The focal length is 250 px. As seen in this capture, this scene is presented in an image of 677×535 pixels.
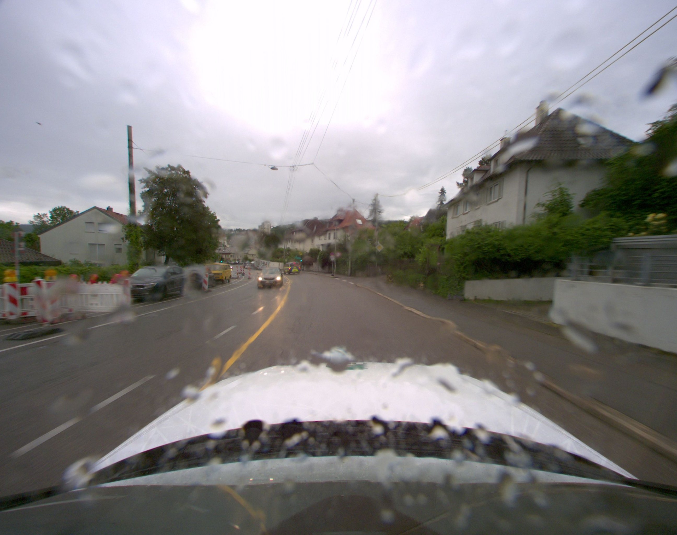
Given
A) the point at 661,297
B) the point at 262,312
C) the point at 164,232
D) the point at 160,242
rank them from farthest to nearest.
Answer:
1. the point at 160,242
2. the point at 164,232
3. the point at 262,312
4. the point at 661,297

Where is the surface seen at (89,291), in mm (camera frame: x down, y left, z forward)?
(835, 8314, 8288)

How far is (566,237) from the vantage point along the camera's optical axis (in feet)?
31.7

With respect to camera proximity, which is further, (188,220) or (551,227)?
(188,220)

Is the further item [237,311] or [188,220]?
[188,220]

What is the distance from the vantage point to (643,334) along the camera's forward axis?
438cm

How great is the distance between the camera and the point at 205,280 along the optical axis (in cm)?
1576

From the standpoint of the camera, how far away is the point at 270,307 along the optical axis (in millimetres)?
9541

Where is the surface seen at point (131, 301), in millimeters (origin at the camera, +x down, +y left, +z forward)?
(1136, 6940, 8313)

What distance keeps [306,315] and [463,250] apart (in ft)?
22.0

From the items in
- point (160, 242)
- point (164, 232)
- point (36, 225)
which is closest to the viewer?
point (164, 232)

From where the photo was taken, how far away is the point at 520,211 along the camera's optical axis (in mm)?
15222

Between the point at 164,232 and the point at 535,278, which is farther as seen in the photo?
the point at 164,232

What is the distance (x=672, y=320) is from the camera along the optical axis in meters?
4.01

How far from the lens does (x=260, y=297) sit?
12.8 meters

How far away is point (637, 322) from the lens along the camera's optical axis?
4.46m

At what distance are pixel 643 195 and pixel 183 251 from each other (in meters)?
41.6

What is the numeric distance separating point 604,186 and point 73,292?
25.0 meters

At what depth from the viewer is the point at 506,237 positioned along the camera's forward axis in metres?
9.89

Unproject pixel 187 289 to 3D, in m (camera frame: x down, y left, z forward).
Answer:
(1.37, 9.37, 15.23)

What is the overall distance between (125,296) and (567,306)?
40.8 feet

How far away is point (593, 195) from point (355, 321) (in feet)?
52.3

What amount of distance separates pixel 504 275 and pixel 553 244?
6.55ft
